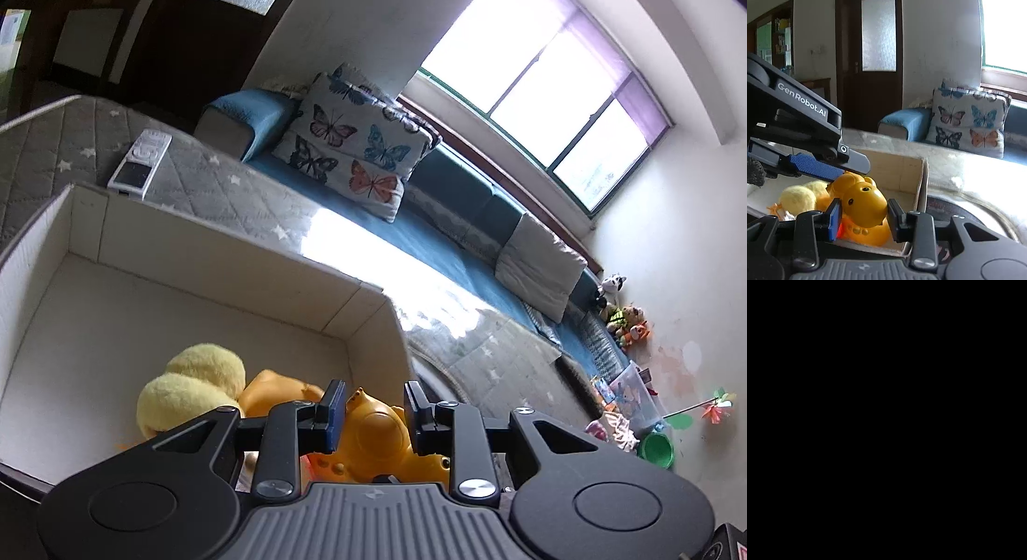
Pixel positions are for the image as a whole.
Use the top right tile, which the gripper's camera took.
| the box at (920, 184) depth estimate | 0.24 m |
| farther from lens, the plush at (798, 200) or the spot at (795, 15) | the spot at (795, 15) |
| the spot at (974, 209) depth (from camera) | 0.30 m |
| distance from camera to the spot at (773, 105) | 0.09 m |
